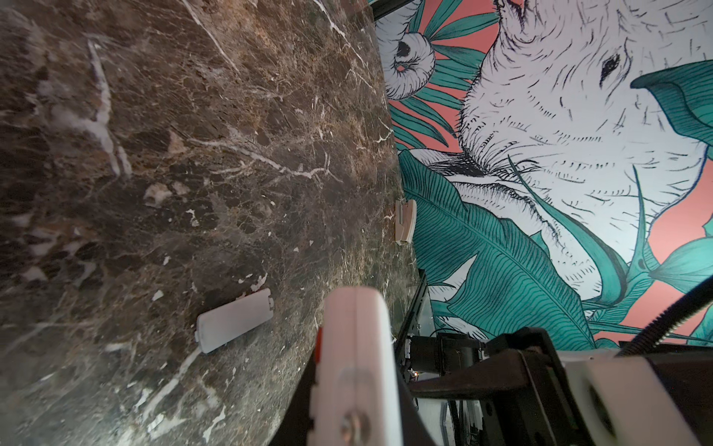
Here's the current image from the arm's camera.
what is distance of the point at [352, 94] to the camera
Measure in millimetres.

466 millimetres

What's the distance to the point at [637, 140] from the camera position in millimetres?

539 millimetres

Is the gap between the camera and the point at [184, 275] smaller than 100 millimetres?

no

